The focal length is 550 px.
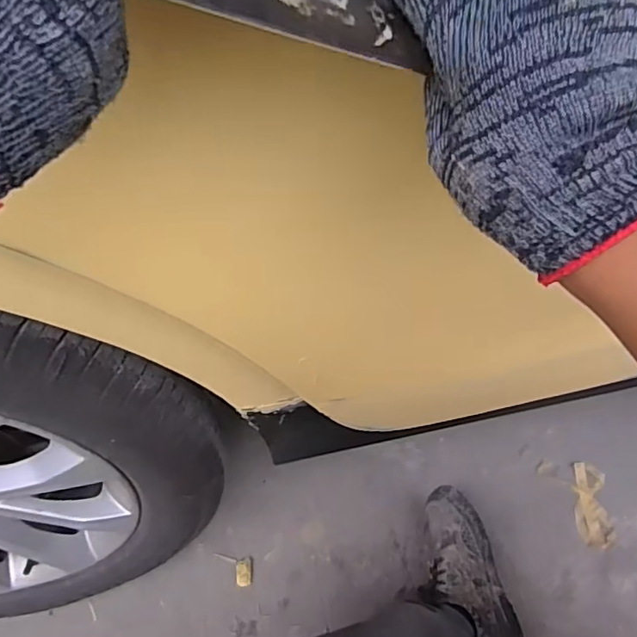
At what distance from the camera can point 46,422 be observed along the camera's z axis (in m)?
0.51

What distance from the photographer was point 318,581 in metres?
0.81

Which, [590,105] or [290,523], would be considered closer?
[590,105]

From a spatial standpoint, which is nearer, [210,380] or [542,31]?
[542,31]

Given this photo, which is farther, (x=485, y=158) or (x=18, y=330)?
(x=18, y=330)

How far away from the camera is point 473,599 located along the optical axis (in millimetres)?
684

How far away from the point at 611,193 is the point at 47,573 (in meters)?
0.83

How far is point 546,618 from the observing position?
2.421ft

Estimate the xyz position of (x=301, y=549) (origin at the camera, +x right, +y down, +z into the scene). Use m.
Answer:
(-0.026, 0.373, 0.840)

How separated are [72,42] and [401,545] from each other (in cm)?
82.8

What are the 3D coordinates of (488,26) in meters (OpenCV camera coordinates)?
(0.056, -0.093, 0.193)

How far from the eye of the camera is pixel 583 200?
20.3cm

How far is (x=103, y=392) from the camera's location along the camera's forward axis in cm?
49.5

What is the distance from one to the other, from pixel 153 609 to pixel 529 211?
82.2cm

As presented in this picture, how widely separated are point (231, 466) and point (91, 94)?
2.828 feet

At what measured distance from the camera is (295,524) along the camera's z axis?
871mm

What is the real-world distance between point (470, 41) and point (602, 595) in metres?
0.86

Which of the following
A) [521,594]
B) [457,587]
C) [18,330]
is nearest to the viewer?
[18,330]

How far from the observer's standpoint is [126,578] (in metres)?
0.75

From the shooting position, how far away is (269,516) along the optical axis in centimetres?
88.6

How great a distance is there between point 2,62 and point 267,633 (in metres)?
0.81

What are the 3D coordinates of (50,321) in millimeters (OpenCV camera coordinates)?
(-180, 6, 389)

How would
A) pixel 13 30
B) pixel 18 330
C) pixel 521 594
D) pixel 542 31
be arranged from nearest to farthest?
pixel 13 30
pixel 542 31
pixel 18 330
pixel 521 594
